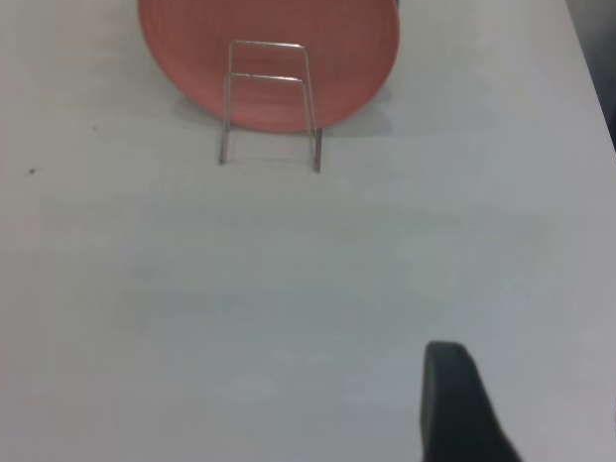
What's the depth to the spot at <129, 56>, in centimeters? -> 60.2 cm
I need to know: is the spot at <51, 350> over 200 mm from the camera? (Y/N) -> Y
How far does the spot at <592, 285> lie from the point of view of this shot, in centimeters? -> 48.5 cm
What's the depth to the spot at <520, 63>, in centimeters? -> 61.4 cm
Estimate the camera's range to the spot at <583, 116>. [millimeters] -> 579 mm
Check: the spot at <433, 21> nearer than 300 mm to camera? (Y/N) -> N
